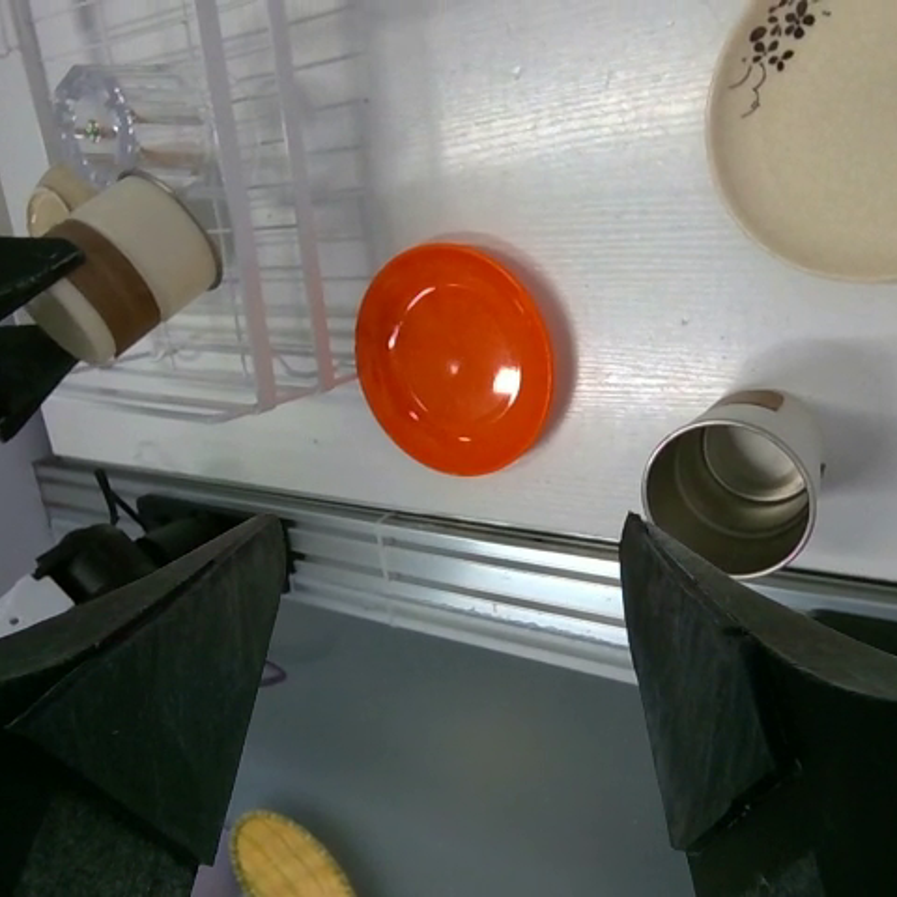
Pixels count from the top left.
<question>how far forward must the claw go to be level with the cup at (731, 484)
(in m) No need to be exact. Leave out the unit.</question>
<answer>0.16</answer>
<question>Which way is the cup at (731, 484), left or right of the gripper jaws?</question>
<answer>right</answer>
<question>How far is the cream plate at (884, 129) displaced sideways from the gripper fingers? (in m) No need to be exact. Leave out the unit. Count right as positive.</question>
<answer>0.19</answer>
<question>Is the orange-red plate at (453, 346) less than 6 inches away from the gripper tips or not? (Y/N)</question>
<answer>N</answer>
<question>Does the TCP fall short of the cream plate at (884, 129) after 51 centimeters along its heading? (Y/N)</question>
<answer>N</answer>
